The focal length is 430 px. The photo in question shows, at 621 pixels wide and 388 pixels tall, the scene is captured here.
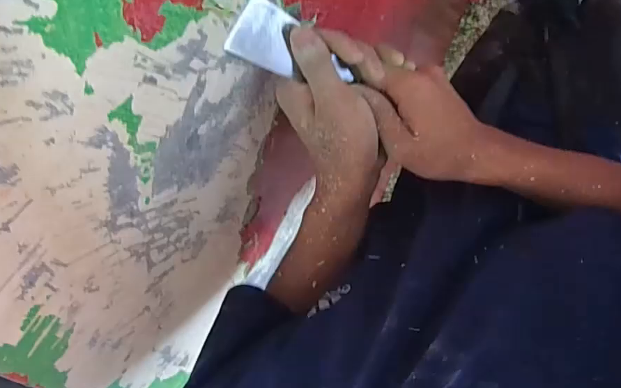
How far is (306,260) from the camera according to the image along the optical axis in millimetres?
375

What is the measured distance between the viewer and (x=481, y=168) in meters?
0.298

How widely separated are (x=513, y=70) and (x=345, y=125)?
315 mm

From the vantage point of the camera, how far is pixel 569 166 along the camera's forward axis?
298 millimetres

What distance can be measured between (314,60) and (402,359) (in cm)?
19.1

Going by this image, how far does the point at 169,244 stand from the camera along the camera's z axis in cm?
32.4

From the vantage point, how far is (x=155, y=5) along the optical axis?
7.01 inches

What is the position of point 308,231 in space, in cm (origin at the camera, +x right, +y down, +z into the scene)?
(-0.2, 3.1, 35.0)

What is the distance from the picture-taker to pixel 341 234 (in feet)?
1.141

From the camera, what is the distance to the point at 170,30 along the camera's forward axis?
199mm

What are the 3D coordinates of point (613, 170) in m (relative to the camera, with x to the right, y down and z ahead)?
(0.252, -0.016, 0.294)

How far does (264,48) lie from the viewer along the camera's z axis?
267 mm

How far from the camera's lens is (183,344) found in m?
0.468

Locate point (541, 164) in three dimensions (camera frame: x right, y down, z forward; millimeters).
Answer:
(179, -21, 298)

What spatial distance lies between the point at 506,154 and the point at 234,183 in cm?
23.1

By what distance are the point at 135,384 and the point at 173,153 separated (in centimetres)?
27.1
